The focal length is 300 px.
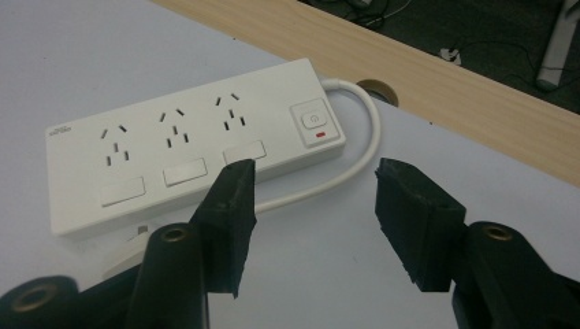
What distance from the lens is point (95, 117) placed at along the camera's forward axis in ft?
0.746

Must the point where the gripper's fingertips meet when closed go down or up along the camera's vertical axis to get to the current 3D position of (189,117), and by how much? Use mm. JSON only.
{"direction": "up", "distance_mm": 43}

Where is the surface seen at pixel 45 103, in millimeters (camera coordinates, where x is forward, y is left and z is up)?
(259, 214, 53)

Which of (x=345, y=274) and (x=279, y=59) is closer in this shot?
(x=345, y=274)

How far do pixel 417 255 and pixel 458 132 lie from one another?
0.250m

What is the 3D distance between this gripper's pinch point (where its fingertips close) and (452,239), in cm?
5.2

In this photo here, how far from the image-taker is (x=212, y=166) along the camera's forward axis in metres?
0.214

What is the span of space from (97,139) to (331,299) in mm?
205

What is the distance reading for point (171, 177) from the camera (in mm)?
210

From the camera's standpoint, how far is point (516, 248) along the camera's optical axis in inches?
2.44

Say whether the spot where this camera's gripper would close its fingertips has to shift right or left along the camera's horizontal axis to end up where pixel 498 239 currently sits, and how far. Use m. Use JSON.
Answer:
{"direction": "right", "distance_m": 0.037}

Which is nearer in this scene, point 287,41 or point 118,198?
point 118,198

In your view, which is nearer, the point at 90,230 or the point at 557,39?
the point at 90,230

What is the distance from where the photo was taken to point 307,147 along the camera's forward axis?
0.724ft

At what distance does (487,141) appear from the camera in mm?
280

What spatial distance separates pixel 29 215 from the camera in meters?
0.221

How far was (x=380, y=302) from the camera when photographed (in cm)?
20.3

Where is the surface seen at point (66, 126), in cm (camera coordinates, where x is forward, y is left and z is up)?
(22.4, 16.9, 2.8)

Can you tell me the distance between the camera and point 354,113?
0.262 meters

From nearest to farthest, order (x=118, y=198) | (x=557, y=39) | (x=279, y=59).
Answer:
(x=118, y=198) → (x=279, y=59) → (x=557, y=39)

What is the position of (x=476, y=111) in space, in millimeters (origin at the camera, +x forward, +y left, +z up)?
(293, -185, 52)

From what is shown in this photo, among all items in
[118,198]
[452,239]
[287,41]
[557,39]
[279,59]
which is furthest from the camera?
[557,39]

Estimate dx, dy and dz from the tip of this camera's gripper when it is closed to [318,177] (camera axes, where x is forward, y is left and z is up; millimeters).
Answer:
(125, -14, -4)

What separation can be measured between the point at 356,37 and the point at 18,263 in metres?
0.357

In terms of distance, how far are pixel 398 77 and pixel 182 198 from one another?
0.241m

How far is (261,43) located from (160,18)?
0.344ft

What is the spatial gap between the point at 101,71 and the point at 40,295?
0.276 m
